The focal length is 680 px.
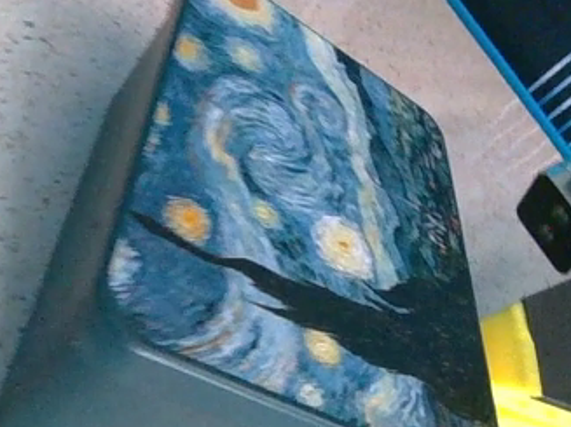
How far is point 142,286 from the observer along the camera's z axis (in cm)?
15.2

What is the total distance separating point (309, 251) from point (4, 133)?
12.9 cm

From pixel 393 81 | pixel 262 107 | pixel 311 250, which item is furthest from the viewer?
pixel 393 81

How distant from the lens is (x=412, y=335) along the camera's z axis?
202 millimetres

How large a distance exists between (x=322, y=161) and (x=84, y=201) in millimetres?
78

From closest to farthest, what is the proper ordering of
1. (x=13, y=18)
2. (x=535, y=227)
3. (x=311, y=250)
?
(x=311, y=250)
(x=13, y=18)
(x=535, y=227)

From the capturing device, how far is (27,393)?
0.562 feet

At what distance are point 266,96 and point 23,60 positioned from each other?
0.374 feet

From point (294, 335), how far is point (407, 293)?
55 mm

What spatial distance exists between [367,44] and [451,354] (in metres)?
0.344

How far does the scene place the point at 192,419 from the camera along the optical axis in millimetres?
162

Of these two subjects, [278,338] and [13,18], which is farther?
[13,18]

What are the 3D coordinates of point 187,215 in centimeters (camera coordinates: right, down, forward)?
(-2.4, 0.1, 17.3)

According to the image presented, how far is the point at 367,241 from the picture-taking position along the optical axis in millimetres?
215

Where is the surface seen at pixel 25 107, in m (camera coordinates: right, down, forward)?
(-0.099, -0.041, 0.264)

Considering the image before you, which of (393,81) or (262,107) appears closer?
(262,107)

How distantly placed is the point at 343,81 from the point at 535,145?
15.61 inches

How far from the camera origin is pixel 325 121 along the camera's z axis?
0.244m

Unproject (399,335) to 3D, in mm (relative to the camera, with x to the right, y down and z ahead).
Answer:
(33, 36, 198)

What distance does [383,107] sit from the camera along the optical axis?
280 millimetres

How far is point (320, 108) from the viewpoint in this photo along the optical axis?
0.246 metres

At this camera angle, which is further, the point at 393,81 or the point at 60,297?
the point at 393,81

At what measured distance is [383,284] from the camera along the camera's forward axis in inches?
8.16
